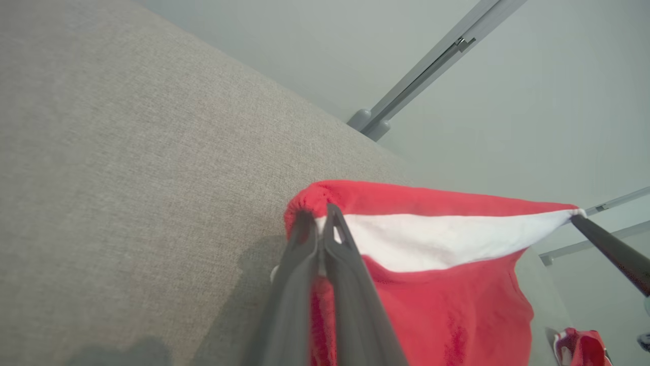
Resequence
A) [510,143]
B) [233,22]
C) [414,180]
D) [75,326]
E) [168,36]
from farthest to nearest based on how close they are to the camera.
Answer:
[510,143] > [233,22] > [414,180] > [168,36] > [75,326]

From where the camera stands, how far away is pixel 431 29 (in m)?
0.489

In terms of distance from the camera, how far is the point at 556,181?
86.6 cm

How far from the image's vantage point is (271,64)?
21.93 inches

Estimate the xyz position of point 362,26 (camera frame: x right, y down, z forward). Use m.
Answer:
(0.078, -0.297, 0.489)

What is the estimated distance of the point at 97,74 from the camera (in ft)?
0.498

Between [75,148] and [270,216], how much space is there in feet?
0.357

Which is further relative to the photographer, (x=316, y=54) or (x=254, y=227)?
(x=316, y=54)

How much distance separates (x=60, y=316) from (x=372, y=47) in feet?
1.896

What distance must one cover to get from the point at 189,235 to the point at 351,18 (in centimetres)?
49.7

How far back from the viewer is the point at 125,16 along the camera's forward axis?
0.638 ft

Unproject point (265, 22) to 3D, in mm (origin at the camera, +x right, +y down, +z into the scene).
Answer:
(-113, -304, 485)

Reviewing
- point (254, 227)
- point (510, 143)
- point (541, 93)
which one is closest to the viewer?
point (254, 227)

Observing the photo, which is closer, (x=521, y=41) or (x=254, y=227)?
(x=254, y=227)

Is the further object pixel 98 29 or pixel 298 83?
pixel 298 83

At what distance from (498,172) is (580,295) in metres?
0.594

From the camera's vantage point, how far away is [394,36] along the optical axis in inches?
19.80

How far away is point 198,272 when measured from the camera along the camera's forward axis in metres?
0.125

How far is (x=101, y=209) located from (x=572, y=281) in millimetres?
1402

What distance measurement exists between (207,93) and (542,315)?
1.674 feet

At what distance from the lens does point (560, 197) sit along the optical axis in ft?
3.122

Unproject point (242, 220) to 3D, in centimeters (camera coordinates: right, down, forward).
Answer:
(-4.9, 2.7, 15.4)

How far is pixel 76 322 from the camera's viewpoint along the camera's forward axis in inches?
3.62
